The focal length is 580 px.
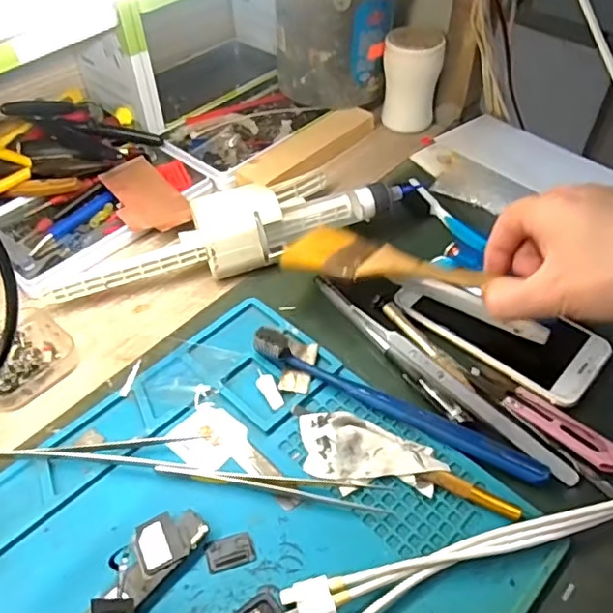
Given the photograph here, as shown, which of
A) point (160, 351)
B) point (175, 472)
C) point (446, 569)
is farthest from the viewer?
point (160, 351)

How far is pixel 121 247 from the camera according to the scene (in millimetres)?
454

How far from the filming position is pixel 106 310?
0.419 metres

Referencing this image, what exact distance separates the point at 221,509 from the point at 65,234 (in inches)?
10.72

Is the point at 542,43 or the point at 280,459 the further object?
the point at 542,43

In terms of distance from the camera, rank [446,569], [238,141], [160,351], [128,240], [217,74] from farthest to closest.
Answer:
[217,74] → [238,141] → [128,240] → [160,351] → [446,569]

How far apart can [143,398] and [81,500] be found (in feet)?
0.219

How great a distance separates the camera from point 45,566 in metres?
0.292

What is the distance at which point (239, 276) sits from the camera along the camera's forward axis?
43.4cm

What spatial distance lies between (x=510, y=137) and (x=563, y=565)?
38.0 cm

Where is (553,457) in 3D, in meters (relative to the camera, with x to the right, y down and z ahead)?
(0.139, 0.085, 0.329)

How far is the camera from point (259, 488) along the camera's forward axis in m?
0.318

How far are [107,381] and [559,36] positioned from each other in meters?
1.050

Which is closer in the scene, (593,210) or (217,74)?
(593,210)

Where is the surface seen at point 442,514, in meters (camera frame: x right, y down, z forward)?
(0.072, 0.111, 0.311)

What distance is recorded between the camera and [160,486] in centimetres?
31.8

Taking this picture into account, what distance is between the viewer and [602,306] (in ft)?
0.930

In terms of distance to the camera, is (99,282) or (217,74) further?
(217,74)

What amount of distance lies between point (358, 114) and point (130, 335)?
311 millimetres

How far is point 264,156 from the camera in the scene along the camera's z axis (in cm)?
51.7

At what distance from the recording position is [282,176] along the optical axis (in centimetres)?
50.6

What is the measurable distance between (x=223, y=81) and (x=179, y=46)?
0.063 meters

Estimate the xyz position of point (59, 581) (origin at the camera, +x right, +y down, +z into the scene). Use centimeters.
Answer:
(-12.2, 13.6, 28.8)
